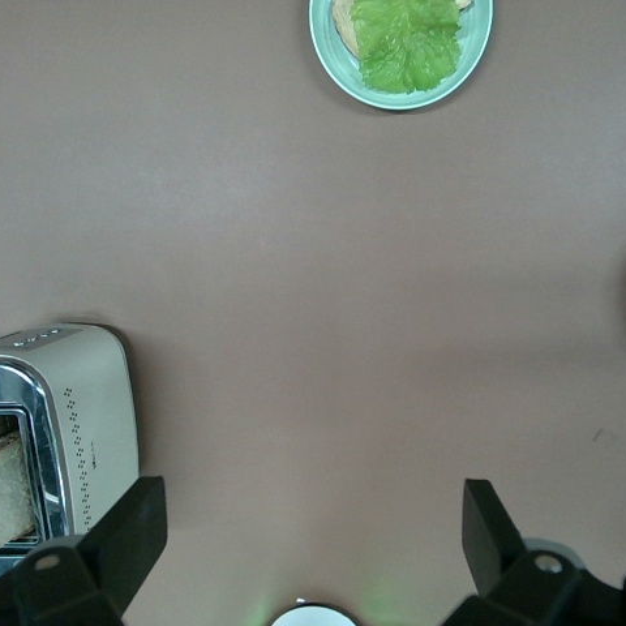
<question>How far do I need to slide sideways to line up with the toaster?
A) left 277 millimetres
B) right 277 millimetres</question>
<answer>A)</answer>
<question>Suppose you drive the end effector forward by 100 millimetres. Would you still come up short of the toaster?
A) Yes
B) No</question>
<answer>A)</answer>
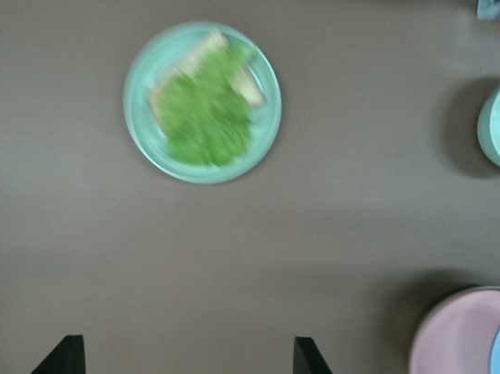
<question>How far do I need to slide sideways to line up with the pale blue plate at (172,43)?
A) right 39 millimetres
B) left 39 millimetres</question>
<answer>B)</answer>
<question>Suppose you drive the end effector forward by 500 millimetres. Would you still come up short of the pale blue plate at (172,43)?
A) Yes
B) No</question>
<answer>B)</answer>
